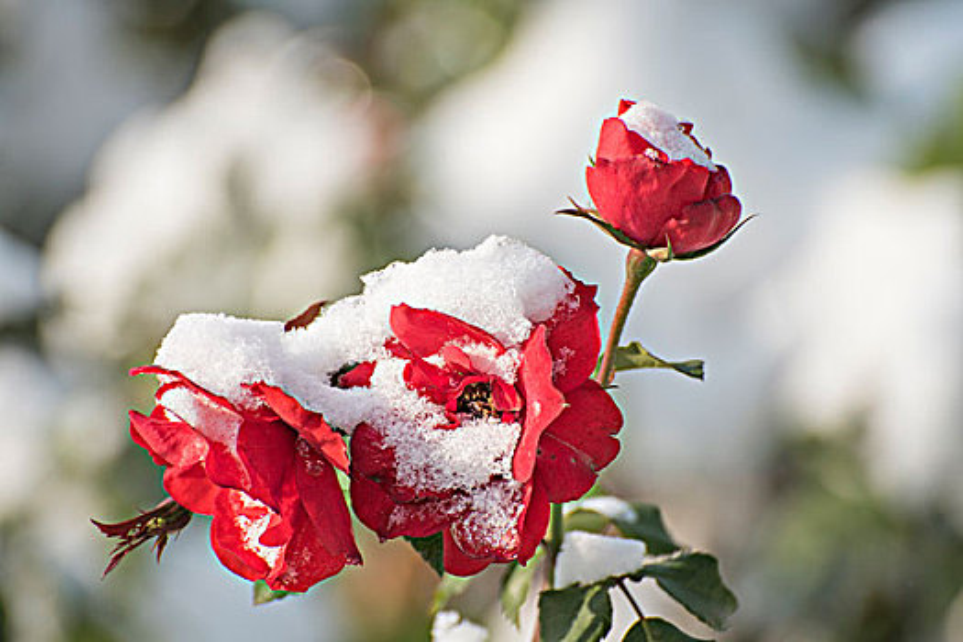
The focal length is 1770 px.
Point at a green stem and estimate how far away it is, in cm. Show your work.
Pixel: (622, 310)
Endpoints: (600, 382), (642, 252)
Span in the image = √((642 − 600)² + (382 − 252)²) = 137 px
True span ≈ 3.6 cm
Depth = focal length × true span ÷ span in the image = 1770 × 3.6 ÷ 137 = 46.5 cm
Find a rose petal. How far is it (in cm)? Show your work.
Pixel: (534, 402)
Endpoints: (525, 481), (542, 325)
Span in the image = √((542 − 525)² + (481 − 325)²) = 157 px
True span ≈ 3.6 cm
Depth = focal length × true span ÷ span in the image = 1770 × 3.6 ÷ 157 = 40.6 cm
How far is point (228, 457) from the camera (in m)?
0.426
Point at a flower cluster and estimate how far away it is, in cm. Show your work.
Pixel: (387, 417)
Endpoints: (156, 461), (589, 376)
Span in the image = √((589 − 156)² + (461 − 376)²) = 441 px
True span ≈ 10.6 cm
Depth = focal length × true span ÷ span in the image = 1770 × 10.6 ÷ 441 = 42.5 cm
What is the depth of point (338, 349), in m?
0.445
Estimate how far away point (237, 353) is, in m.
0.431
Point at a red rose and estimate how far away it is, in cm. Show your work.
Pixel: (501, 404)
Endpoints: (395, 536), (597, 309)
Span in the image = √((597 − 395)² + (536 − 309)²) = 304 px
True span ≈ 7.3 cm
Depth = focal length × true span ÷ span in the image = 1770 × 7.3 ÷ 304 = 42.5 cm
